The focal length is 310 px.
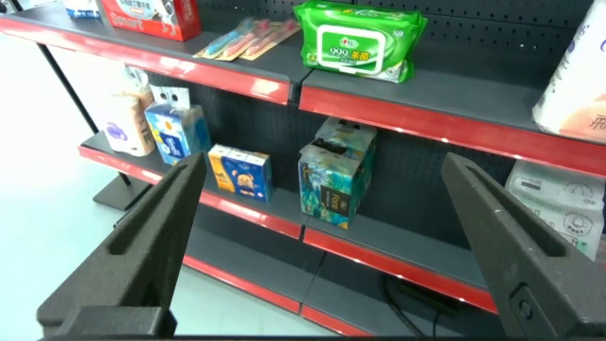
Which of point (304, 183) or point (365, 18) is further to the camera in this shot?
point (304, 183)

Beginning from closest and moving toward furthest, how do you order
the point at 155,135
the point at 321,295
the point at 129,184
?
the point at 155,135, the point at 321,295, the point at 129,184

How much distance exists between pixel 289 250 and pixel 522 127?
2.841 feet

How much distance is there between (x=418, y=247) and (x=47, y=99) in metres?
2.358

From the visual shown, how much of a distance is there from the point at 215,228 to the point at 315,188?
62.0 centimetres

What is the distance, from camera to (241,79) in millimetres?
572

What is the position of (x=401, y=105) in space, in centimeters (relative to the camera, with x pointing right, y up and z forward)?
(15.4, 11.0, 48.7)

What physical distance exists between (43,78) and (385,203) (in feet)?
8.247

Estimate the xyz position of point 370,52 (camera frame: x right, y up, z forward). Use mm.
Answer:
(112, 202, 510)

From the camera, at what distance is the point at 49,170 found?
157.2cm

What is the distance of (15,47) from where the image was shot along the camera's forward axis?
2.290m

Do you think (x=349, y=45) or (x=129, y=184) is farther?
(x=129, y=184)

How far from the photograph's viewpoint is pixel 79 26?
0.721m

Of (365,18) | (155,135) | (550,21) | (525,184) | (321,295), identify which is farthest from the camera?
(321,295)

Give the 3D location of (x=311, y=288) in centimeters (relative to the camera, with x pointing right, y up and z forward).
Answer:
(3.2, -37.8, 104.8)

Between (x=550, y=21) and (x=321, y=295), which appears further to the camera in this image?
(x=321, y=295)

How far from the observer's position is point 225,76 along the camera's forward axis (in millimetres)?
583

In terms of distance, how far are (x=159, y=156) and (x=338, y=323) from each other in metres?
0.770

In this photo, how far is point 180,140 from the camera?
0.848 meters

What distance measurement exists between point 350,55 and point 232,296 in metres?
0.936

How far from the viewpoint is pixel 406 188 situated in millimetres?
901

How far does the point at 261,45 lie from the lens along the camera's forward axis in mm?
637

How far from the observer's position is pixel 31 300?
3.597 ft
